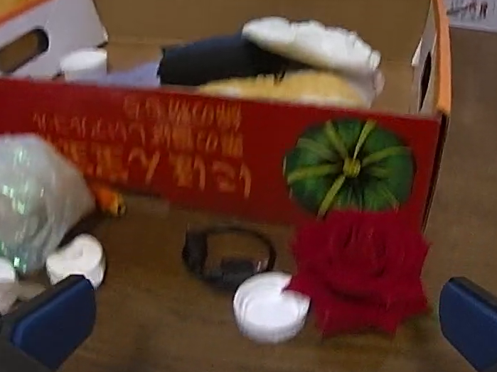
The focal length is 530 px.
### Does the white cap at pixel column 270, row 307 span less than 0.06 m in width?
yes

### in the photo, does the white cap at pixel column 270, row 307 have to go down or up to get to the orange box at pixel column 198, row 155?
up

